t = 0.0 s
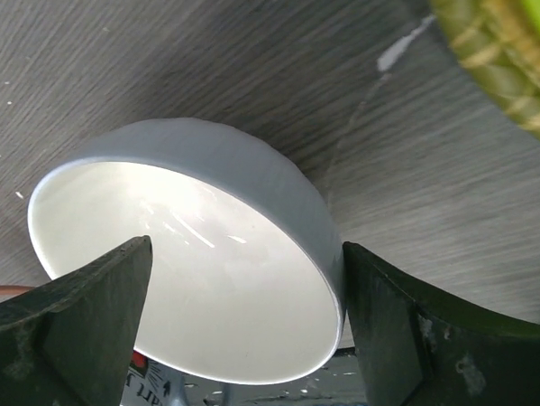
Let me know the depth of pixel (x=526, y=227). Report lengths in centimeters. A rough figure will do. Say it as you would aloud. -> sixteen centimetres
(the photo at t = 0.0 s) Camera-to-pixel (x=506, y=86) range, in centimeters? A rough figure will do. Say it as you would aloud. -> ten centimetres
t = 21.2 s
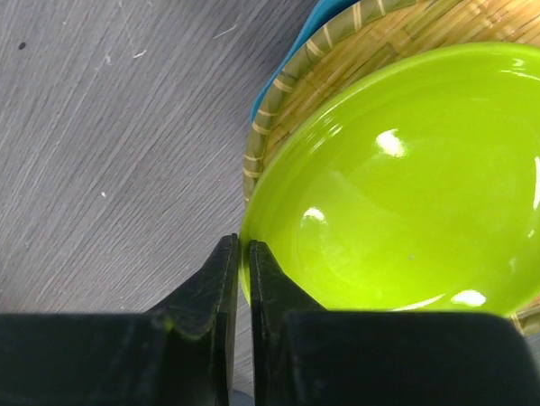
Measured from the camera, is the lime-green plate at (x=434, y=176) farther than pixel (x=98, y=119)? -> no
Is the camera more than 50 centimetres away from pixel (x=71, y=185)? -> no
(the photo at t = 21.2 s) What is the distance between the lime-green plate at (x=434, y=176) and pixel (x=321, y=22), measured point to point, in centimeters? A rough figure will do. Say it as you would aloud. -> seven centimetres
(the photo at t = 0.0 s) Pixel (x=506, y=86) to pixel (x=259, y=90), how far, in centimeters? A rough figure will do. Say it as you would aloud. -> eight centimetres
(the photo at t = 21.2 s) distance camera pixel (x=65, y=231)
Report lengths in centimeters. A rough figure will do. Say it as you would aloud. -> twenty-seven centimetres
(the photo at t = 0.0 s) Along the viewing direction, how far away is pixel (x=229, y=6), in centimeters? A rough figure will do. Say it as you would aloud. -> thirteen centimetres
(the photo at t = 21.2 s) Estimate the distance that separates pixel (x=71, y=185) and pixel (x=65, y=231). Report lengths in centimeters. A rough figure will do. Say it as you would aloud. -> four centimetres
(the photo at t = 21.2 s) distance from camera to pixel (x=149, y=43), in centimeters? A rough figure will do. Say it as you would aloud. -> nineteen centimetres
